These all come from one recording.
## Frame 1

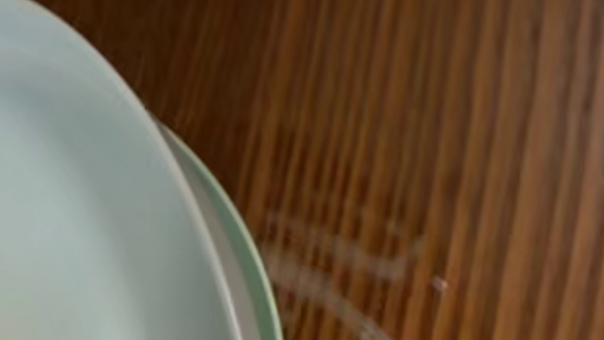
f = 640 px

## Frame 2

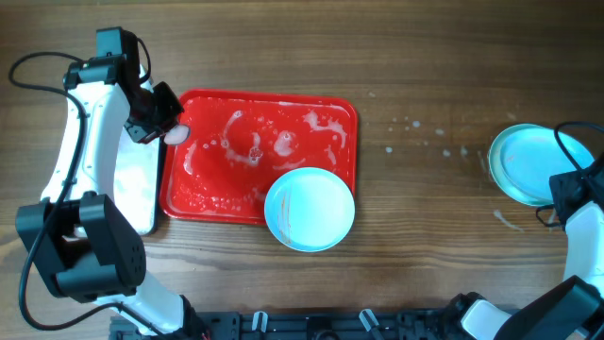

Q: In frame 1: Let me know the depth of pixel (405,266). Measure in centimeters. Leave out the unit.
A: 17.7
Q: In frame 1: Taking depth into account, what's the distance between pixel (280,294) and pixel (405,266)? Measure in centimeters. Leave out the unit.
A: 3.6
